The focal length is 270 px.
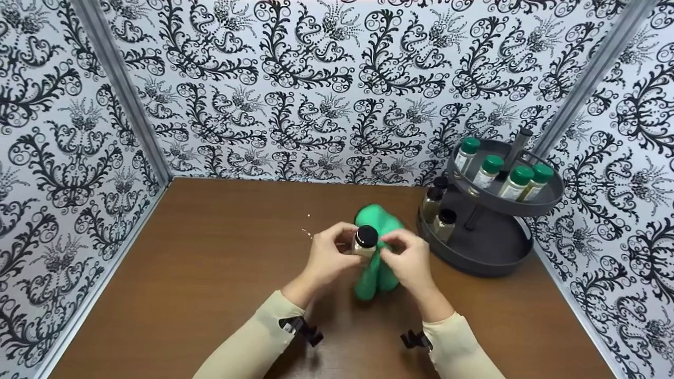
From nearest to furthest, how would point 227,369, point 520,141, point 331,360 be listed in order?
point 227,369 < point 331,360 < point 520,141

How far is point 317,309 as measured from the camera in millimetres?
617

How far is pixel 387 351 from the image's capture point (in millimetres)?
572

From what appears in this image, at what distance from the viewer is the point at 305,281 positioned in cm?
49.6

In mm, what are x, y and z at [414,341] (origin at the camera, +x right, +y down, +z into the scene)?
(147, 286, 510)

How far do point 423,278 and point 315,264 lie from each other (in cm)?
19.6

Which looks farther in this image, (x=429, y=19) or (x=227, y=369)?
(x=429, y=19)

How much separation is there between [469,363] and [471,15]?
26.85 inches

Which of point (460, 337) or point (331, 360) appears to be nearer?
point (460, 337)

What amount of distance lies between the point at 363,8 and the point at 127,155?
72.9cm

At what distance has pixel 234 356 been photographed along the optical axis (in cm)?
45.6

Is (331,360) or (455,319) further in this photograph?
(331,360)

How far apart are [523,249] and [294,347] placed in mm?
627

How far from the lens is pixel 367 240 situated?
0.52 meters

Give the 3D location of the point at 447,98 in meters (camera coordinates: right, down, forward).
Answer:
(0.300, -0.235, 0.732)

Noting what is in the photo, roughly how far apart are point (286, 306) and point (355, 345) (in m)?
0.20

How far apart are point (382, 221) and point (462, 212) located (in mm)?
347

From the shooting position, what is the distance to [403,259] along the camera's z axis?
19.82 inches

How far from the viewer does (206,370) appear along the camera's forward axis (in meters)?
0.45

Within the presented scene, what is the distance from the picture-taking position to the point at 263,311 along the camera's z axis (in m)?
0.48

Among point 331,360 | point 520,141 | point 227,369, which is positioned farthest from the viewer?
point 520,141

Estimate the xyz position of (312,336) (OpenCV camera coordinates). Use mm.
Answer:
(-40, 267, 491)

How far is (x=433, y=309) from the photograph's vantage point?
0.49m
